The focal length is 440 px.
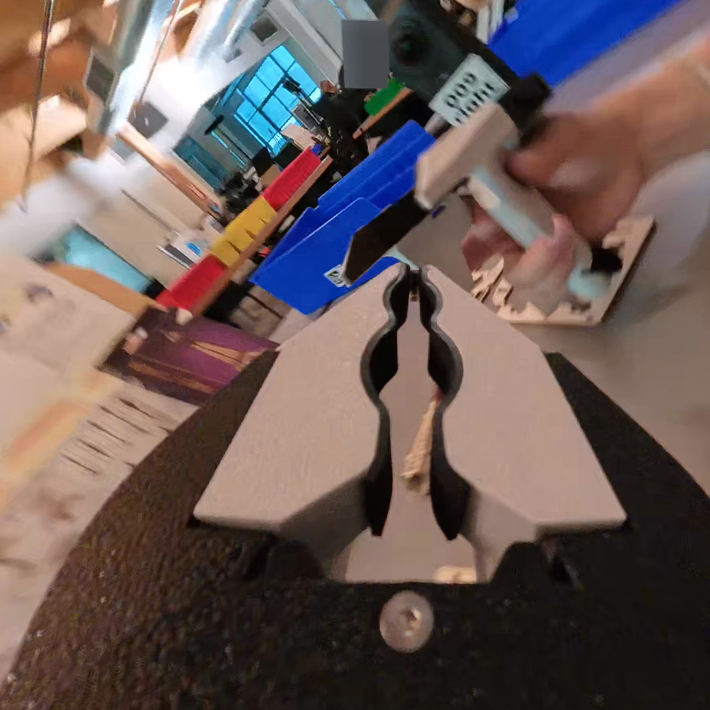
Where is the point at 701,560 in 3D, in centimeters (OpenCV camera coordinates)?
(4.7, 2.7, 5.7)

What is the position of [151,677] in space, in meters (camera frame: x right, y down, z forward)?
(-0.020, 0.032, 0.052)

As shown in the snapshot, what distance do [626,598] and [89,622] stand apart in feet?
0.215

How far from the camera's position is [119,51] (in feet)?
14.967

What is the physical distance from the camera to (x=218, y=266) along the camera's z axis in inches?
77.36

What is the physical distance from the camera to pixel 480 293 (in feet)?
1.234

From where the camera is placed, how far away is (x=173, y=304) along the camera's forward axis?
6.089 feet

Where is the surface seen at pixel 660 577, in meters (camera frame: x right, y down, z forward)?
(0.040, 0.029, 0.056)

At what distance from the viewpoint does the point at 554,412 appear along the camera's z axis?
0.079 m

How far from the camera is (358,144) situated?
143.71 inches

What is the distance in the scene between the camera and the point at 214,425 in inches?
3.33

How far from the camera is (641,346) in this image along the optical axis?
21.9cm

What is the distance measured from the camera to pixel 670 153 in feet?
0.716
